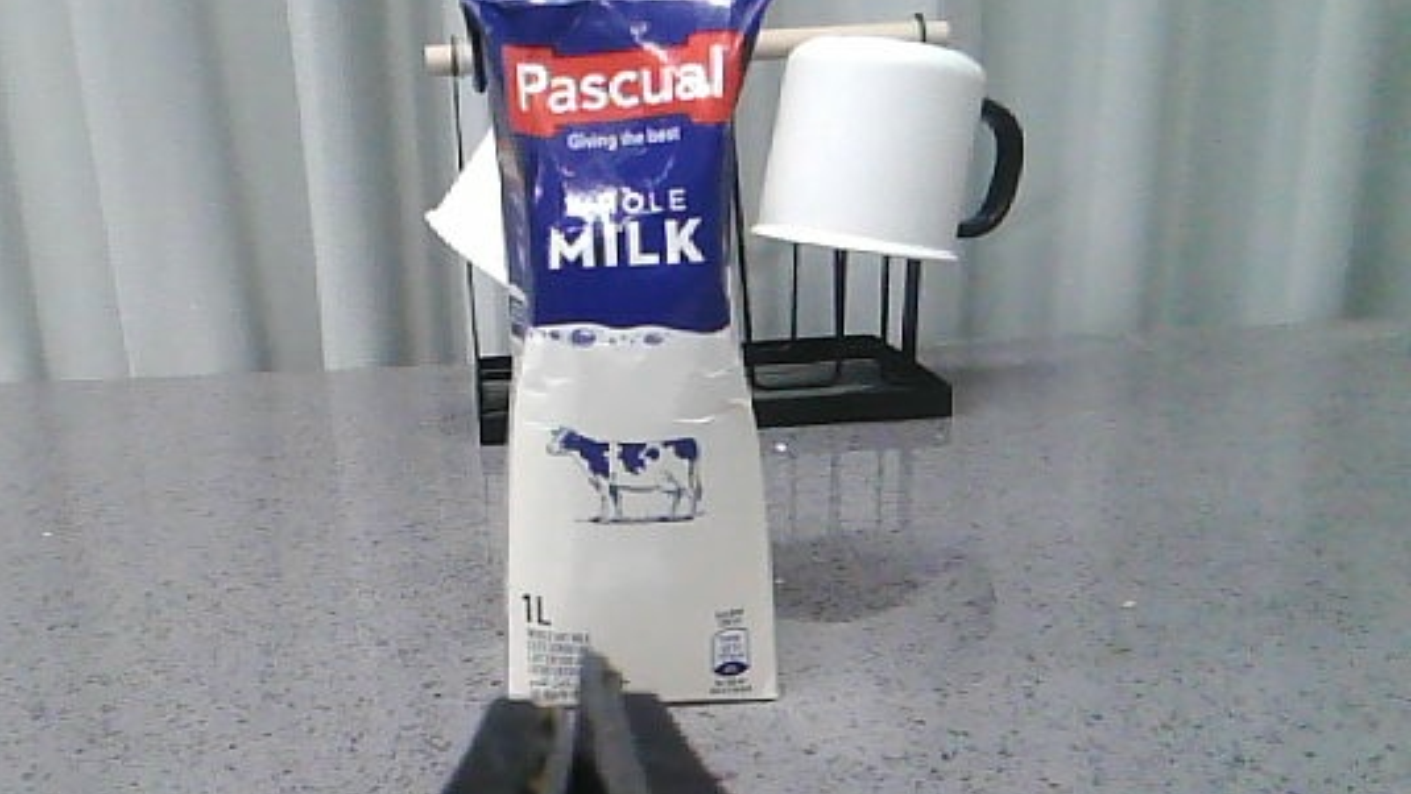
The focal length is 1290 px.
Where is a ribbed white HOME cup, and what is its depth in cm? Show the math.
Pixel: (879, 117)
Edges: (854, 249), (890, 42)
Apparent span = sqrt((890 - 854)**2 + (249 - 42)**2) = 210 px
True span ~ 8.5 cm
Distance from the camera = focal length * true span / apparent span = 1290 * 8.5 / 210 = 52.2 cm
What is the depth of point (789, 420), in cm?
61.8
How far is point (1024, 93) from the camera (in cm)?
75.4
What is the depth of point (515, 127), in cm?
30.2
